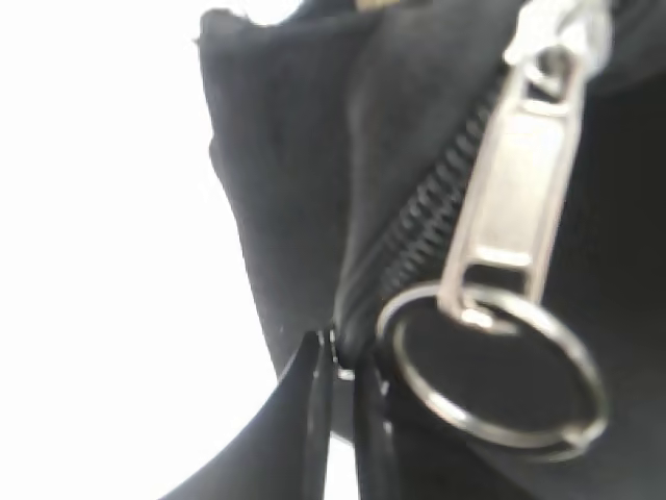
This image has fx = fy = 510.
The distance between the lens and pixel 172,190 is 26.2 cm.
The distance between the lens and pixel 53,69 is 32.8 cm.
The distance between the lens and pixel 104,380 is 21.0 cm.
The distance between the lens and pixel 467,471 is 6.8 cm.
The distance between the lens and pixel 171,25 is 34.3 cm.
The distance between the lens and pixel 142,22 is 34.9 cm.
